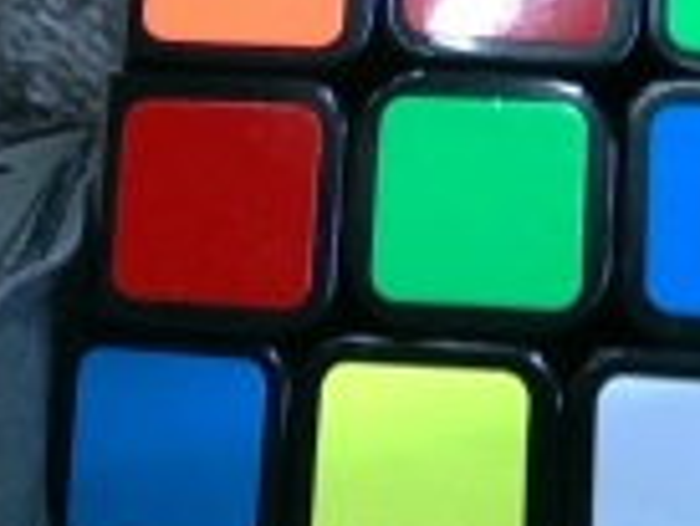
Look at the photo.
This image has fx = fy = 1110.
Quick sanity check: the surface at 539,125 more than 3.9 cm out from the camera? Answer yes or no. yes
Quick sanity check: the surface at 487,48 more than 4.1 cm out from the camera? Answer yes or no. yes
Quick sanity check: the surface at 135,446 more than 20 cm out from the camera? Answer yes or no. no
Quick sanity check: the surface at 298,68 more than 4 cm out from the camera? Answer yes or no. yes
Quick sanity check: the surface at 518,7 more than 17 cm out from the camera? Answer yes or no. no
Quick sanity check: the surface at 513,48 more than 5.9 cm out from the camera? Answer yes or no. yes
